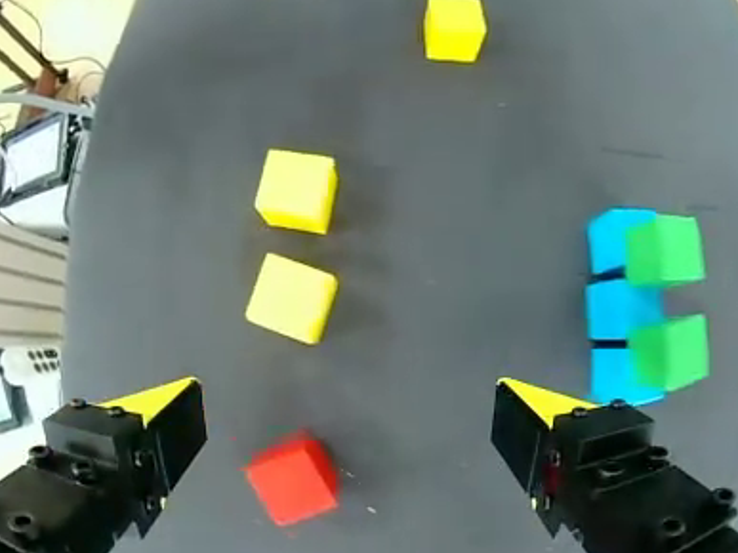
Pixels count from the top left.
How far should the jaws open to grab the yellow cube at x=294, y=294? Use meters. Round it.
Around 0.03 m, I'd say.
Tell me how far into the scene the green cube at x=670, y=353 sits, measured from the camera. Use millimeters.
Approximately 131 mm.
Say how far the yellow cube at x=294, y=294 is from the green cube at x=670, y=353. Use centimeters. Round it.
Around 17 cm, point to point.
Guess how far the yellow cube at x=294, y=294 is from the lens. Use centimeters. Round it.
It's roughly 16 cm from the lens.
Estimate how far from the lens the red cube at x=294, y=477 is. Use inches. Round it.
Its depth is about 6 in.
